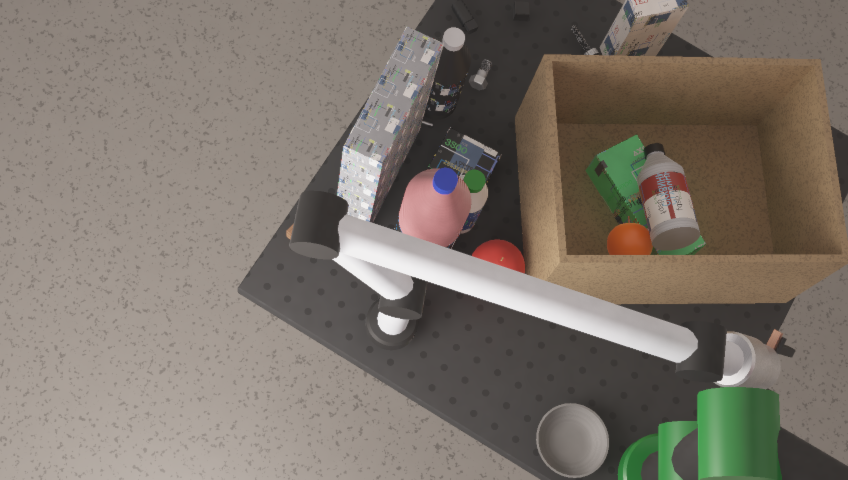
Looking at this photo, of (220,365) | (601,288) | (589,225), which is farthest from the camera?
(220,365)

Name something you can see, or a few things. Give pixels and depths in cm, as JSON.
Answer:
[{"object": "bowl", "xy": [572, 440], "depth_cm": 171.1}]

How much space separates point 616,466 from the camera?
171.1 centimetres

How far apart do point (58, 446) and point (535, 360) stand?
107.2 cm

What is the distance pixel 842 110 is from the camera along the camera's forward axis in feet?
9.012

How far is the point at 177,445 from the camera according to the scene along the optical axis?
2.350 metres

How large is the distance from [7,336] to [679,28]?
1.620m

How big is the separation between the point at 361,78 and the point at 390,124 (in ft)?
3.753

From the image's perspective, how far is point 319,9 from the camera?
105.25 inches

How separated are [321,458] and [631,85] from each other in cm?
104.7

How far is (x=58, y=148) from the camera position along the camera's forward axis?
8.223ft

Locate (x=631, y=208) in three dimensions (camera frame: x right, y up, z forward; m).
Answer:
(0.305, 0.046, 1.759)

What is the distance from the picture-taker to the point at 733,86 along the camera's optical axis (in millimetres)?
1752

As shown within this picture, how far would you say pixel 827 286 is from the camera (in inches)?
102.76

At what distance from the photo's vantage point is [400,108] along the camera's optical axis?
1.522 meters

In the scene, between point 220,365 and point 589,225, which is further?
point 220,365

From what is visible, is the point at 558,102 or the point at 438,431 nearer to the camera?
the point at 558,102

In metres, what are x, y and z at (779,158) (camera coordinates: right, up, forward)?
(0.539, 0.124, 1.813)
